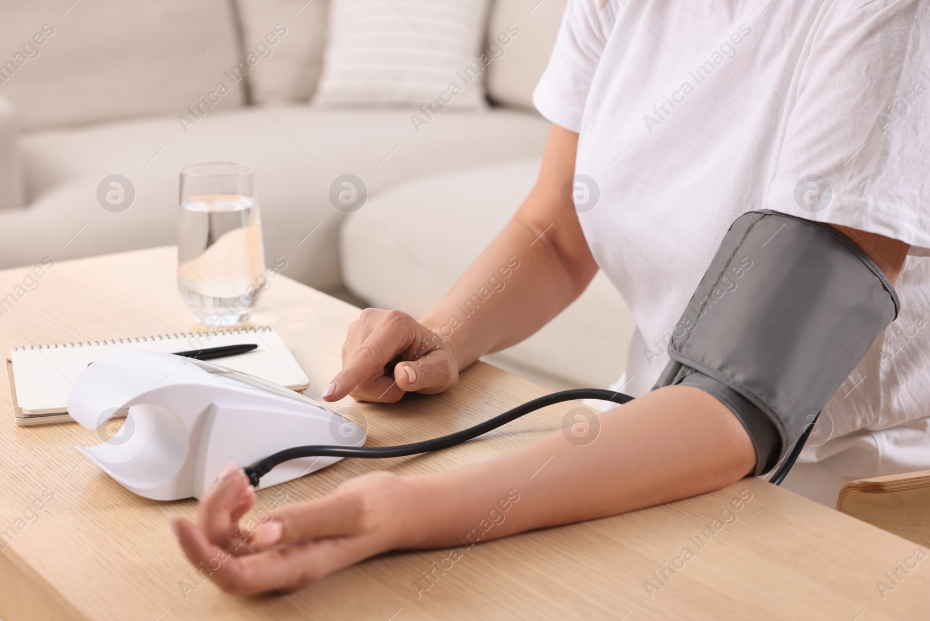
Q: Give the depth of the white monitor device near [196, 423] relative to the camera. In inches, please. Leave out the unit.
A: 30.5
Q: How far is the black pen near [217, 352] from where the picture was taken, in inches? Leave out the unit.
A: 37.4
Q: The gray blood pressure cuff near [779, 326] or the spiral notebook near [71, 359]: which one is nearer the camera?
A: gray blood pressure cuff
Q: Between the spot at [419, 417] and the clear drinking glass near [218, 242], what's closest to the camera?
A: spot at [419, 417]
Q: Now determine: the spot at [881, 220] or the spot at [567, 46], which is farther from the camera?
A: spot at [567, 46]
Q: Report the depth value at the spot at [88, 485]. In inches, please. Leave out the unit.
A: 31.4
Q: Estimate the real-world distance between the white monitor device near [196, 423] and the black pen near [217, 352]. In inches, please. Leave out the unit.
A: 7.1
